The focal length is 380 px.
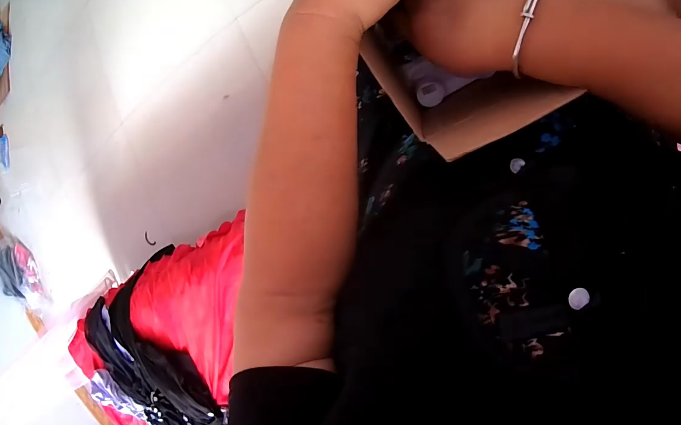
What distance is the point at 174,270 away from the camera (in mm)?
791

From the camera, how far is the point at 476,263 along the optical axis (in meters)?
0.16

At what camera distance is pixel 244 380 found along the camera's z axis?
0.22 metres

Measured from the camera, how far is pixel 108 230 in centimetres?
143.8

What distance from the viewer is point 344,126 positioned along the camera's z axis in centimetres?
23.2

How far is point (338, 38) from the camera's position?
219 millimetres

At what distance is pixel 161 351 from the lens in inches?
31.76

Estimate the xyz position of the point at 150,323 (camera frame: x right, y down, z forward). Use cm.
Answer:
(-48.5, 27.5, 82.5)

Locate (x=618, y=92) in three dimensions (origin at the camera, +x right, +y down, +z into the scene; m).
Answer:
(0.175, -0.077, 0.183)

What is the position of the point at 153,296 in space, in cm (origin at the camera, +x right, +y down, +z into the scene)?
(-44.5, 19.6, 79.2)

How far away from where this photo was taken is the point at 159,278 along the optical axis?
81.3 centimetres

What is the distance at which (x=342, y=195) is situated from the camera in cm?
23.4
